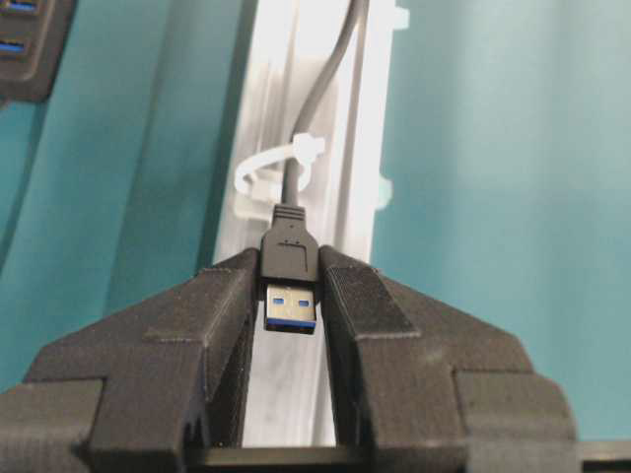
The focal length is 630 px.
the black plug @ [289, 258]-the point at [147, 18] closer to camera: The black plug @ [289, 258].
range to the point at [120, 156]: 27.6 centimeters.
dist the point at [514, 303] to the point at [50, 33]: 23.6 centimeters.
